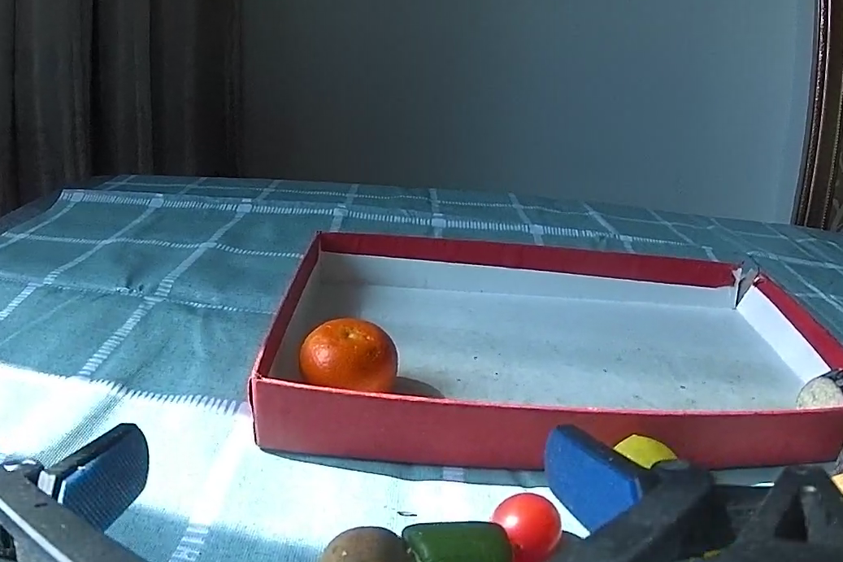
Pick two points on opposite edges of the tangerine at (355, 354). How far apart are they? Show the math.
True size ≈ 4.3 cm
Opposite edges: (299, 347), (398, 360)
Apparent size = √((398 - 299)² + (360 - 347)²) = 100 px
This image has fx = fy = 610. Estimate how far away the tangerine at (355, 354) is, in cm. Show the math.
Depth = focal length · true size / apparent size = 610 · 4.3 / 100 = 26.2 cm
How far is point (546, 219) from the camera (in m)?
0.60
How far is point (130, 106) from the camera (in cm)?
98.3
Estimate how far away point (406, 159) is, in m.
1.29
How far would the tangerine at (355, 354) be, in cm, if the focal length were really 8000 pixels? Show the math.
Depth = focal length · true size / apparent size = 8000 · 4.3 / 100 = 344.0 cm
